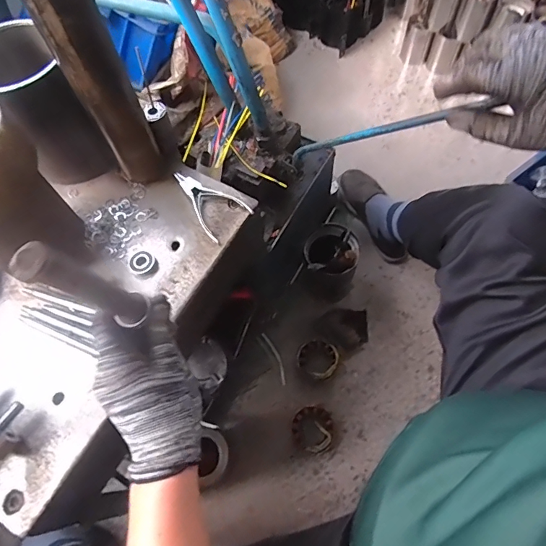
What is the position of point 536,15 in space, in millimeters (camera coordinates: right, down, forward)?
(699, -683, 1021)

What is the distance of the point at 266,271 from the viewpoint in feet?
3.19

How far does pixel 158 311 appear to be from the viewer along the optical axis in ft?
1.28

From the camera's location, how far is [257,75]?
109.4cm

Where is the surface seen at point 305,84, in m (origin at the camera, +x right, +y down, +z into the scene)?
(0.103, -0.594, 1.254)

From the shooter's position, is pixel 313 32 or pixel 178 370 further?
pixel 313 32

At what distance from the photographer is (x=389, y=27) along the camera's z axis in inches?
54.48

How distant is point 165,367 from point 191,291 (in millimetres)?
188

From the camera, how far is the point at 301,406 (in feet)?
3.02

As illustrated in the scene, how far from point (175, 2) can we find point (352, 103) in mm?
833

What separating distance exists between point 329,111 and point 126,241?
2.931 feet

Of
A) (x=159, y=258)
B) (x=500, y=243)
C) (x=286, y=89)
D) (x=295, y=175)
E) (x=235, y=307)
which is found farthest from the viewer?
(x=286, y=89)

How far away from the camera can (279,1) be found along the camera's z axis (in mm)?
1304

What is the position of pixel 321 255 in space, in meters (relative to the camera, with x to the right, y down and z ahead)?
(0.105, -0.042, 0.911)

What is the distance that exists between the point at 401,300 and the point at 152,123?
0.68 m

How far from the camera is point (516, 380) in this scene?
0.50m

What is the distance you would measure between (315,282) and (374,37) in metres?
0.96

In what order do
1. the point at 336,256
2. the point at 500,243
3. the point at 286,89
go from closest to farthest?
the point at 500,243, the point at 336,256, the point at 286,89

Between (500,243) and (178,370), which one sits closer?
(178,370)

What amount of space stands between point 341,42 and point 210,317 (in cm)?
100.1

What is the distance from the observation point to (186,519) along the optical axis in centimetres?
37.0

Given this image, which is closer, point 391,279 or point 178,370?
point 178,370

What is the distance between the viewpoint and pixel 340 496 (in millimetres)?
838
